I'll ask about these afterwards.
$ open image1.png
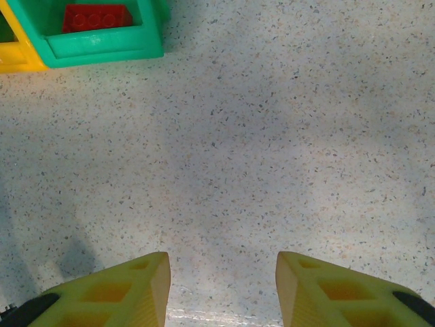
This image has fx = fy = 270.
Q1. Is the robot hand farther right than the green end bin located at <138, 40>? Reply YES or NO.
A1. YES.

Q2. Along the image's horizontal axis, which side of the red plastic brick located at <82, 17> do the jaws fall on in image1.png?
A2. right

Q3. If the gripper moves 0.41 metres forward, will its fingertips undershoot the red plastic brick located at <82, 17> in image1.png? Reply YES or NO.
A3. NO.

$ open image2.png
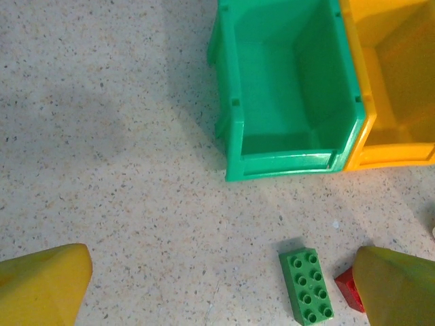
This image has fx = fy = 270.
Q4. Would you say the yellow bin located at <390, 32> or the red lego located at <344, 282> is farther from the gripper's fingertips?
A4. yellow bin

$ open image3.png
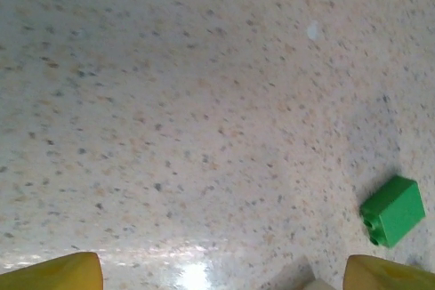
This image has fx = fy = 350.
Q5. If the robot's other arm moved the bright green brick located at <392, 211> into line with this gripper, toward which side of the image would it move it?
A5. left

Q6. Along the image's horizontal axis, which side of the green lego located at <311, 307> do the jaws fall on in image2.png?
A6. left

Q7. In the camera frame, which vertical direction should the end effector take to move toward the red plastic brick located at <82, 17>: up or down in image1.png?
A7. up

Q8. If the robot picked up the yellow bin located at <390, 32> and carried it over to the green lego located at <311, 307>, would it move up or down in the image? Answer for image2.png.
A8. down

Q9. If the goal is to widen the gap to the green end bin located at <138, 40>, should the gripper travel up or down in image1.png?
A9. down

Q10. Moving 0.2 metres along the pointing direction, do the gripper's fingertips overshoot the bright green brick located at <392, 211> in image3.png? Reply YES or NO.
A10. YES.

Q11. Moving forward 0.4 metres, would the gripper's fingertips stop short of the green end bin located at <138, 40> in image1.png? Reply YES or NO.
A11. NO.

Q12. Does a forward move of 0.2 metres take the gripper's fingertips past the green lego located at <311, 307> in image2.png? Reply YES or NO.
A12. YES.

